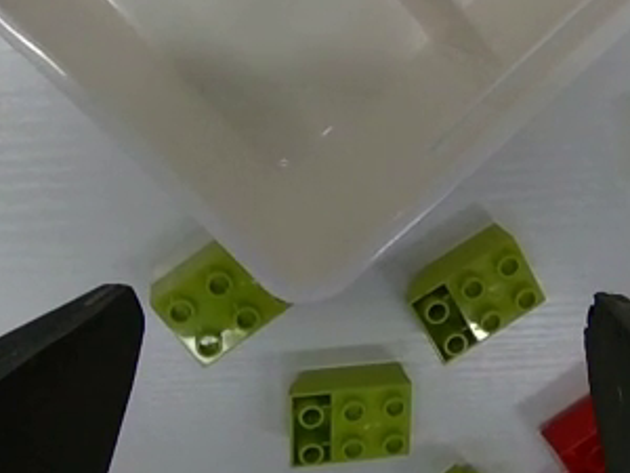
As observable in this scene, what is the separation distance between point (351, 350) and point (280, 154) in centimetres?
8.4

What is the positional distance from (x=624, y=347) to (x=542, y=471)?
259 mm

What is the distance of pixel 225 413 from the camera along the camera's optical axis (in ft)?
1.065

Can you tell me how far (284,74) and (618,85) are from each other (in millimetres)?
131

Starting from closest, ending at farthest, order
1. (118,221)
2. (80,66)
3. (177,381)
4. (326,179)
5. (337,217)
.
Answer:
(80,66), (337,217), (326,179), (118,221), (177,381)

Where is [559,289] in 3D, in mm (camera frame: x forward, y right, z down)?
(334, 101, 22)

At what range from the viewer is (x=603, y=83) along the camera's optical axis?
1.019ft

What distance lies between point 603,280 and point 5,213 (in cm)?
23.2

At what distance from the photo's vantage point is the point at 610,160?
1.052 ft

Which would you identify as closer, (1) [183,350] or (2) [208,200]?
(2) [208,200]

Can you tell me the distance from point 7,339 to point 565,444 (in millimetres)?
271

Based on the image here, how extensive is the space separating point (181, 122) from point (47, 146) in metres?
0.062

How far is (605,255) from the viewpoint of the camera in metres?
0.333

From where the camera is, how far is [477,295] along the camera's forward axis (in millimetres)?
305

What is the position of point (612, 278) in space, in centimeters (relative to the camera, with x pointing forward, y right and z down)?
(33.6, 12.5, 1.8)

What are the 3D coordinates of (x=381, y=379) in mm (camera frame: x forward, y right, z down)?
(316, 26, 54)

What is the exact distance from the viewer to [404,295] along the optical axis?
1.057 ft

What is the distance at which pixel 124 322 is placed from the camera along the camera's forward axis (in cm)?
14.7

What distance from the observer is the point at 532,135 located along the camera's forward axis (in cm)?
31.2

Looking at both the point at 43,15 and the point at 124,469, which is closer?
the point at 43,15

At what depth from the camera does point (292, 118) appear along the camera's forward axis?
0.966ft

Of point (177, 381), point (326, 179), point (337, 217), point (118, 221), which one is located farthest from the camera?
point (177, 381)

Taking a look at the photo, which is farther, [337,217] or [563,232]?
[563,232]
